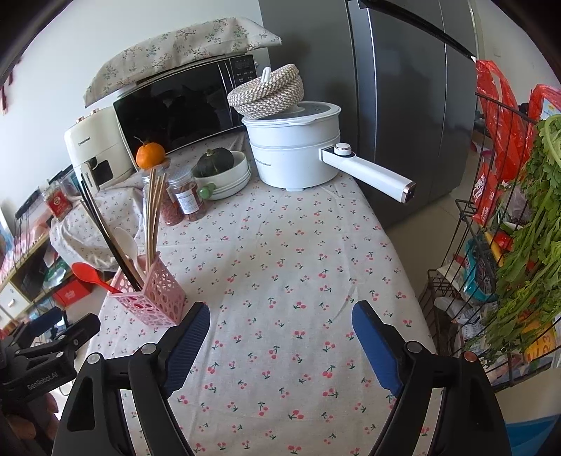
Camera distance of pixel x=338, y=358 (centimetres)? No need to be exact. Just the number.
24
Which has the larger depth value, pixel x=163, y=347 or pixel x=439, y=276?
pixel x=439, y=276
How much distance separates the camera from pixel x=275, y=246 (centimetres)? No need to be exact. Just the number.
39
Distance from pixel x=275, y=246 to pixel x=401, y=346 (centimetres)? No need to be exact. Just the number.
33
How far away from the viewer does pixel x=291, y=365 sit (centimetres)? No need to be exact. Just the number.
24
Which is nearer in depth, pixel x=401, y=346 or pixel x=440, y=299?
pixel x=401, y=346
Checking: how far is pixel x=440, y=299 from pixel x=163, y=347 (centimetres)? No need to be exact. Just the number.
44
